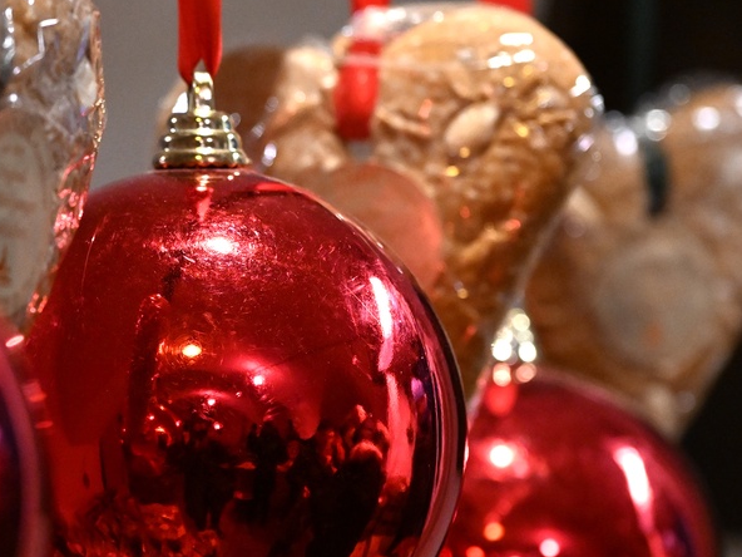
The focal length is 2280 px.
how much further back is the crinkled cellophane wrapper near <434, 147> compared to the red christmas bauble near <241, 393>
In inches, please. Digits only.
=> 4.6
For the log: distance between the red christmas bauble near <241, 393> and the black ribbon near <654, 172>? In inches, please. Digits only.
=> 14.5
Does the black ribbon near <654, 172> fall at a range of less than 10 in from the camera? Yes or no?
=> No
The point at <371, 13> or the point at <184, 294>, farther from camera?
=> point at <371, 13>
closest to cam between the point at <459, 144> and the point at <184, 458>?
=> point at <184, 458>
